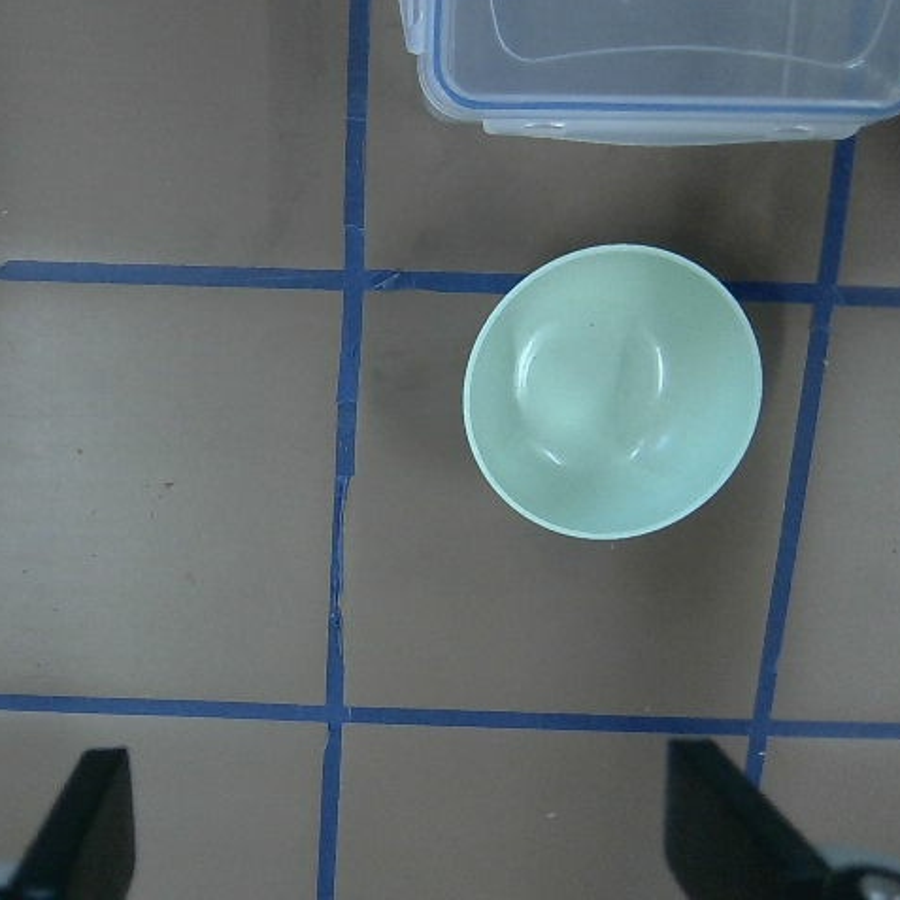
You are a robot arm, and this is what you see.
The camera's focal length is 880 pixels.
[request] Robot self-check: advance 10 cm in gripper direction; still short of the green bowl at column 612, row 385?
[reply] yes
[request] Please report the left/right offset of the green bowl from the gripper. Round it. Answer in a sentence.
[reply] Measured sideways from the fingers, the position of the green bowl is 13 cm to the right.
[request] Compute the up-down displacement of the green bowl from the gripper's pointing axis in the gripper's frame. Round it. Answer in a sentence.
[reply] Looking through the wrist camera, the vertical separation between the gripper's forward line and the green bowl is 6 cm up.
